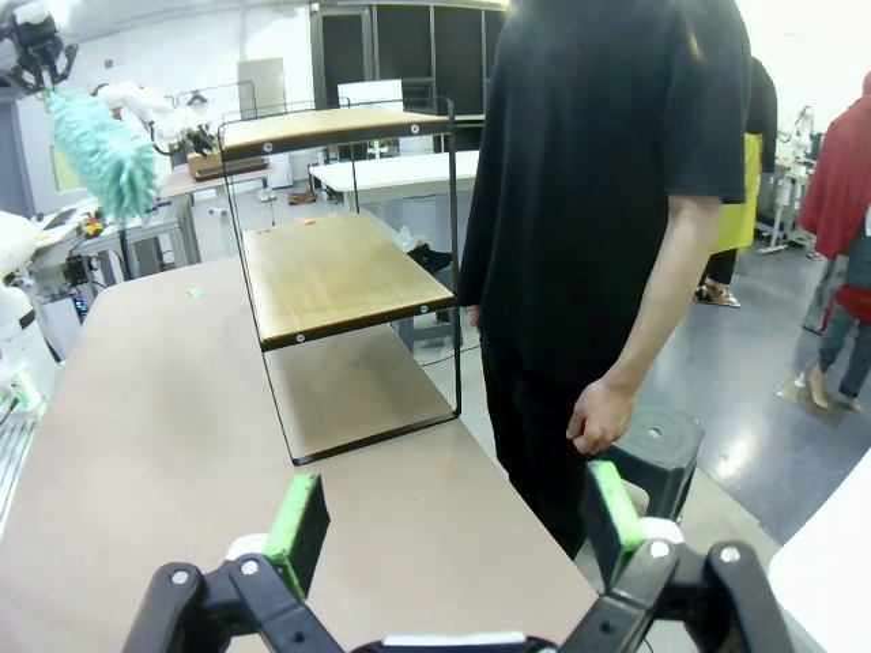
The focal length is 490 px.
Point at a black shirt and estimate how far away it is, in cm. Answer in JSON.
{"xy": [599, 178], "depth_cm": 53.3}
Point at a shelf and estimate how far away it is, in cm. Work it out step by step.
Position in the image: (342, 279)
Endpoints: (252, 292), (409, 257)
Size in pixels = √((409 - 252)² + (292 - 257)²) = 161 px
Physical size ≈ 19.8 cm
Depth = focal length · physical size / size in pixels = 490 · 19.8 / 161 = 60.3 cm
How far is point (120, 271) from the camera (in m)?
2.430
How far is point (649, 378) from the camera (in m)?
2.053
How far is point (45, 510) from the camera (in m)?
0.428
